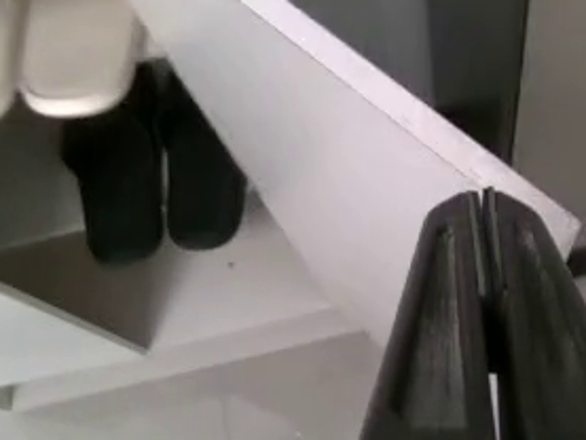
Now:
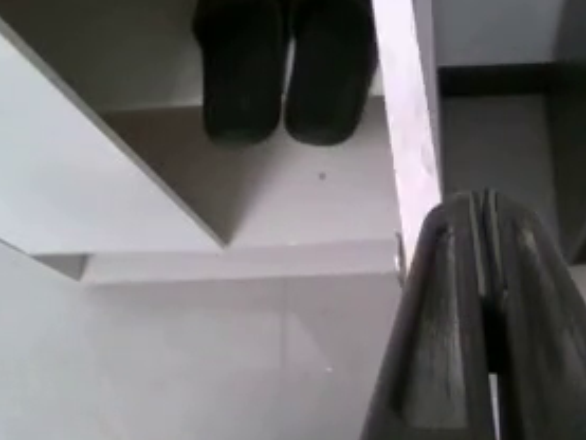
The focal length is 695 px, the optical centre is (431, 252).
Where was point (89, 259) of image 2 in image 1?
[15, 389]
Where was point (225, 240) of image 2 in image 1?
[144, 345]
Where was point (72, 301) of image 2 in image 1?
[7, 430]
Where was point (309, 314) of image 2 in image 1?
[247, 397]
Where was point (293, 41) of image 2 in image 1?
[164, 151]
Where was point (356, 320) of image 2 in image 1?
[294, 394]
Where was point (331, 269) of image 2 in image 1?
[260, 350]
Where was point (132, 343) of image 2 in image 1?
out of view
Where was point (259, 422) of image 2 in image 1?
out of view
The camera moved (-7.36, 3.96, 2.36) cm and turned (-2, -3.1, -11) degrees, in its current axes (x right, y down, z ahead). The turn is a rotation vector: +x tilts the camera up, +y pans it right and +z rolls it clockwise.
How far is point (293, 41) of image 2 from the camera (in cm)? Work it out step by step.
In image 1: (164, 151)
Lens distortion: small
With the camera's turn undone = (164, 151) rotated by (2, 3.1, 11) degrees = (230, 83)
Parallax in x = 230 - 293 = -63 px
Pixels from centre = 230 - 431 = -201 px
Depth = (focal length * move right - pixels from centre * move ahead) / parallax = (695 * (-7.36) - (-201) * 2.36) / (-63) = (-5115.2 - (-474.36)) / (-63) = -4640.84 / (-63) = 73.7 cm
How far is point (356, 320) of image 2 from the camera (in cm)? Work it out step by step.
In image 1: (294, 394)
Lens distortion: small
With the camera's turn undone = (294, 394) rotated by (2, 3.1, 11) degrees = (311, 343)
Parallax in x = 311 - 356 = -45 px
Pixels from centre = 311 - 431 = -120 px
Depth = (focal length * move right - pixels from centre * move ahead) / parallax = (695 * (-7.36) - (-120) * 2.36) / (-45) = (-5115.2 - (-283.2)) / (-45) = -4832 / (-45) = 107.4 cm
